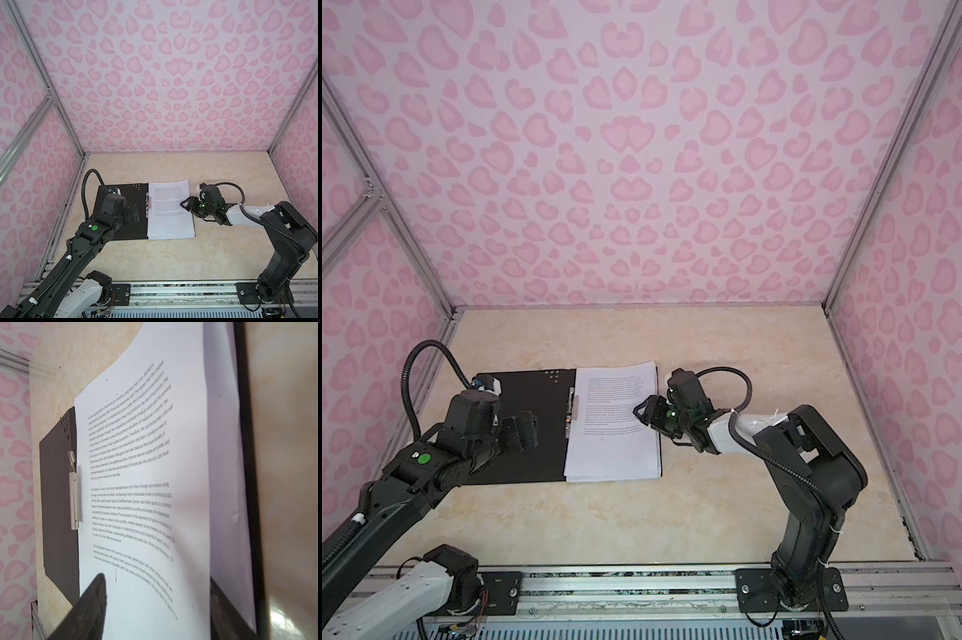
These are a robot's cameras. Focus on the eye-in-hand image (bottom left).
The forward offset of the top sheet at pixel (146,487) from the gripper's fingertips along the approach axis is 7 cm.
